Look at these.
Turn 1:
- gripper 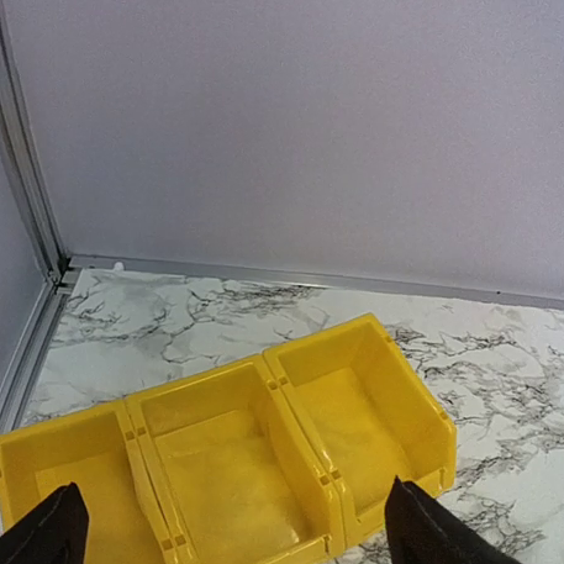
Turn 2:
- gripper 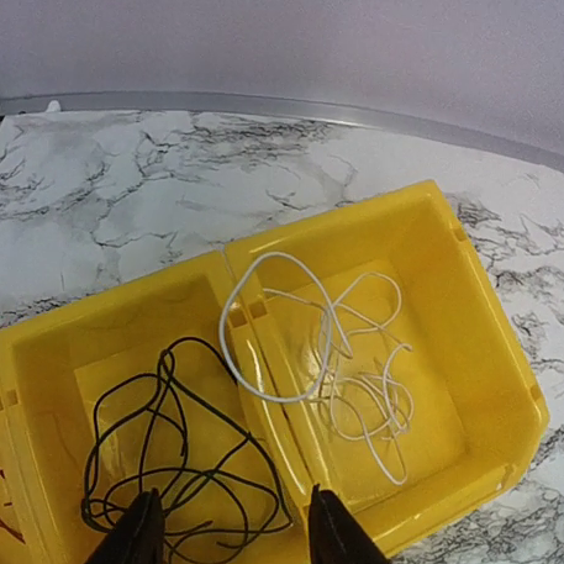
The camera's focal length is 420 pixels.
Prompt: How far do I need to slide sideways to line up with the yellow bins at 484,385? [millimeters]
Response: Roughly 137 millimeters to the right.

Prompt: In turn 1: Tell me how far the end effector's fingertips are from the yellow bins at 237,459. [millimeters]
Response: The yellow bins at 237,459 is 289 millimeters away.

